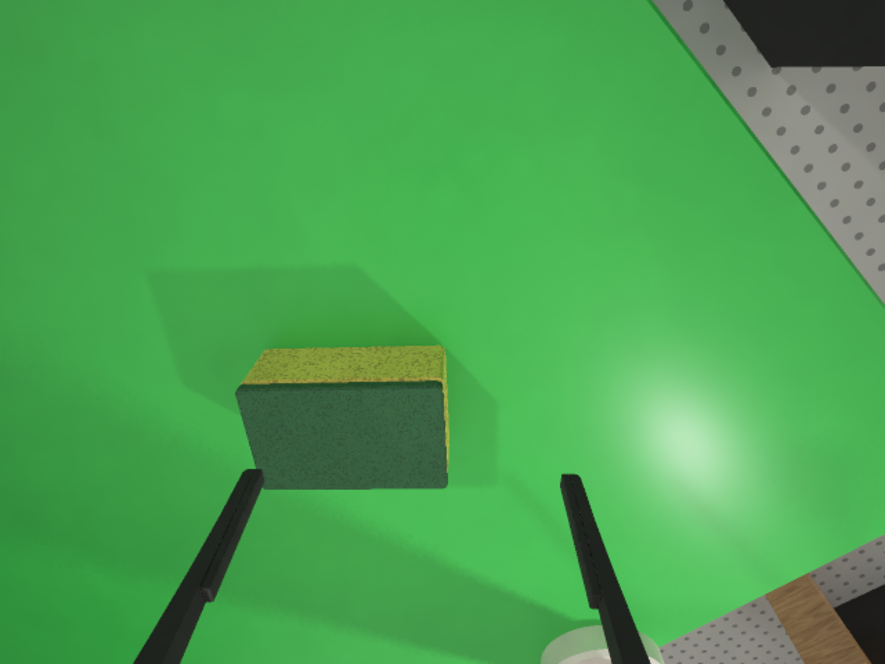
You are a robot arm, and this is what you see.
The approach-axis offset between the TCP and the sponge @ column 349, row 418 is 3.0 inches.
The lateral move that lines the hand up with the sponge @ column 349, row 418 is 1.4 inches to the left.
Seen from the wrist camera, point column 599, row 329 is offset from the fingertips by 3.4 inches to the right.
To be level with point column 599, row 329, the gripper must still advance 4.6 inches.
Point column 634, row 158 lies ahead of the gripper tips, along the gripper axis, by 4.7 inches.
